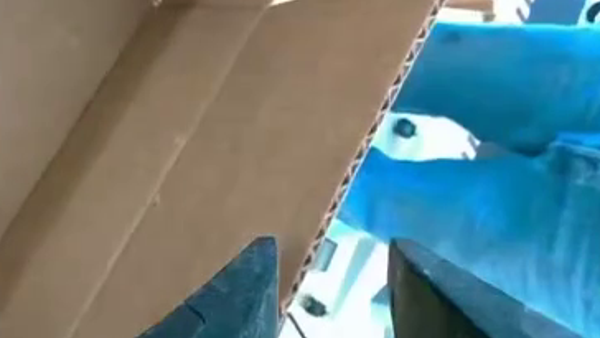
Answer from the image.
Measured from the camera, point (x=597, y=150) is 27.7 inches away.
The camera is separated from point (x=424, y=213) by 34.0 inches.
Going straight from point (x=597, y=150) to point (x=521, y=109) covers 4.3 inches.
The distance of point (x=236, y=299) from point (x=478, y=88) is about 30.5 inches.
Comparing how far point (x=236, y=299) and point (x=478, y=88) are from the camera, the nearer is point (x=236, y=299).
